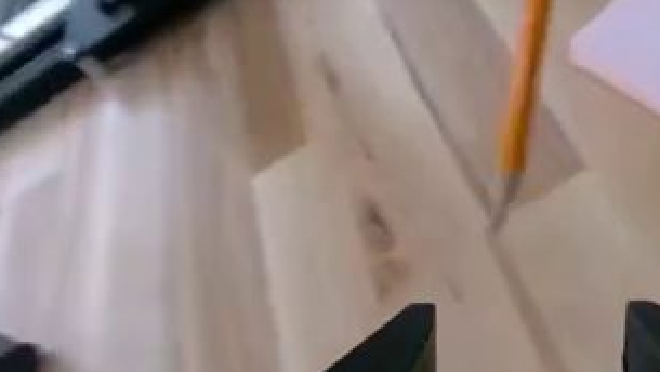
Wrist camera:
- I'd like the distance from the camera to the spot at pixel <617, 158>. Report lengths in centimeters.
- 23.4 centimeters.
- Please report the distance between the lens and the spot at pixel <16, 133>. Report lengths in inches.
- It's 21.5 inches away.
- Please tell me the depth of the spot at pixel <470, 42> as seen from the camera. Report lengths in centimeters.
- Maybe 31.9 centimeters.
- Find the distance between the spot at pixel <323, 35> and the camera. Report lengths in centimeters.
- I'd say 39.5 centimeters.
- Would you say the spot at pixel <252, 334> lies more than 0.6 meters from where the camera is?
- No.
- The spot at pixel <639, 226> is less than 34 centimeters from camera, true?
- Yes.
